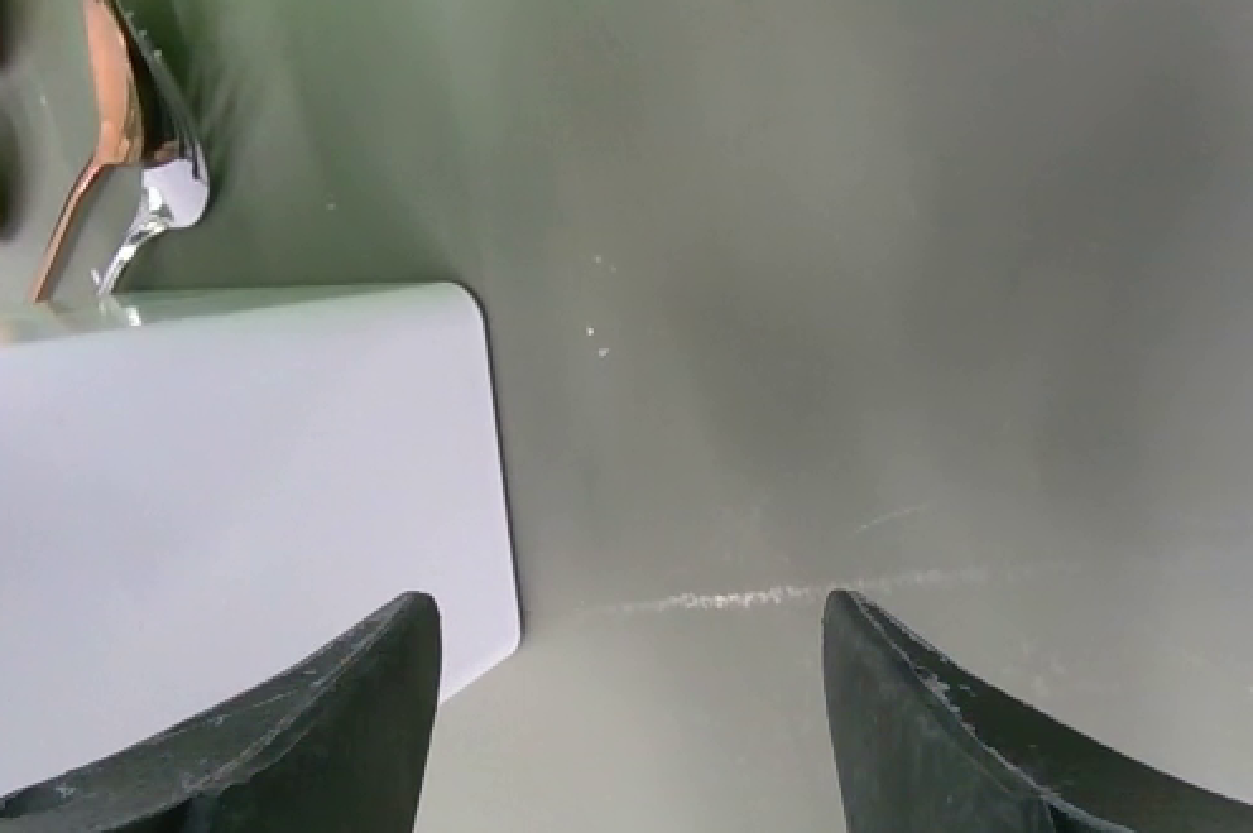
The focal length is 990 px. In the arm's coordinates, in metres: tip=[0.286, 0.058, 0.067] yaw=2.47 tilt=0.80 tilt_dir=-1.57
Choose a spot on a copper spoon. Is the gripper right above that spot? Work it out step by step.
Copper spoon: at (117, 92)
Spot straight below the gripper: (785, 518)
Offset right in the image: about -0.177 m
Offset up in the image: about 0.085 m
Image right, in the arm's axes = (cos(yaw), sin(yaw)) = (cos(2.47), sin(2.47)) = (-0.783, 0.622)
Image up, in the arm's axes = (-sin(yaw), cos(yaw)) = (-0.622, -0.783)
Move = offset right * image right + offset up * image up = -0.177 * (-0.783, 0.622) + 0.085 * (-0.622, -0.783) = (0.086, -0.177) m
Goal = tip + move = (0.286, 0.058) + (0.086, -0.177) = (0.372, -0.119) m
Distance to move = sqrt(0.086^2 + (-0.177)^2) = 0.197 m
Lined up (within 0.02 m)? 0.197 >= 0.02, so no
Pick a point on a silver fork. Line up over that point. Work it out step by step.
Silver fork: at (175, 198)
Spot straight below the gripper: (785, 518)
Offset right in the image: about -0.170 m
Offset up in the image: about 0.060 m
Image right, in the arm's axes = (cos(yaw), sin(yaw)) = (cos(2.47), sin(2.47)) = (-0.783, 0.622)
Image up, in the arm's axes = (-sin(yaw), cos(yaw)) = (-0.622, -0.783)
Move = offset right * image right + offset up * image up = -0.170 * (-0.783, 0.622) + 0.060 * (-0.622, -0.783) = (0.096, -0.153) m
Goal = tip + move = (0.286, 0.058) + (0.096, -0.153) = (0.382, -0.095) m
Distance to move = sqrt(0.096^2 + (-0.153)^2) = 0.181 m
Lined up before moving (within 0.02 m)? 0.181 >= 0.02, so no
